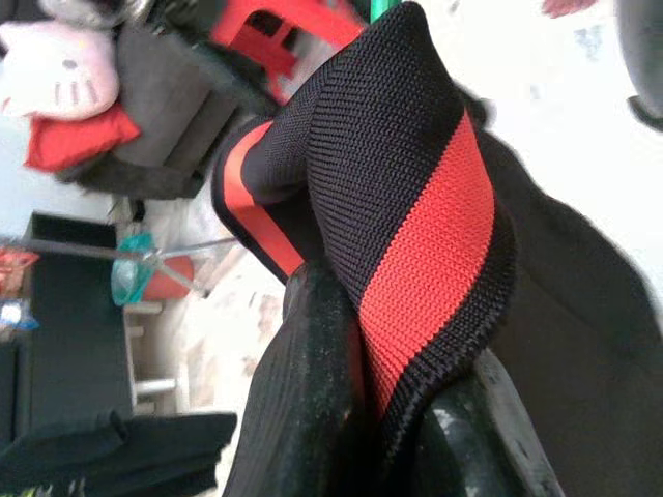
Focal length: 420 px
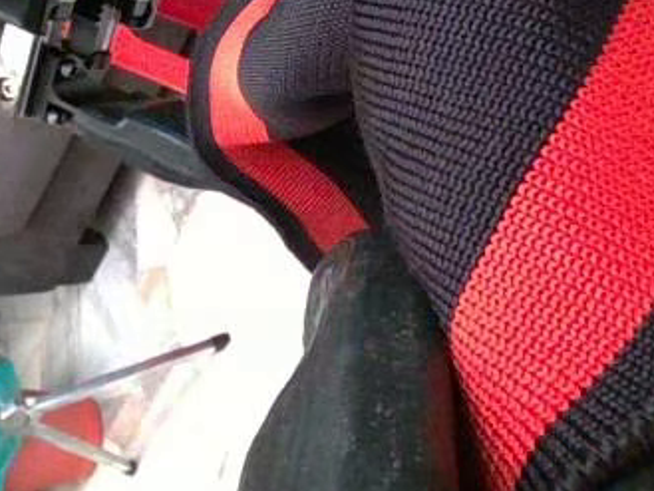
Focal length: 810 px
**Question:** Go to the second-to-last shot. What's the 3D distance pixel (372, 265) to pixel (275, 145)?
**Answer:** 42 millimeters.

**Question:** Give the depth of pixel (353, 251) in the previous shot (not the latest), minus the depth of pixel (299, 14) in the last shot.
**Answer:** -28 millimeters.

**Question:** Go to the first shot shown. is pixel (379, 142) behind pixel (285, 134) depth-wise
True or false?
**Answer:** False.

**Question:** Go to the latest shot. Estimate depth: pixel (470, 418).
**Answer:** 62 millimeters.

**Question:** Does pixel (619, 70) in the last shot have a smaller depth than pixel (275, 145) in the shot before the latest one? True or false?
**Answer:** True.

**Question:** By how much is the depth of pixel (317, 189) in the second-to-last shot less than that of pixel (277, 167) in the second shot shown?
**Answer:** 72 millimeters.

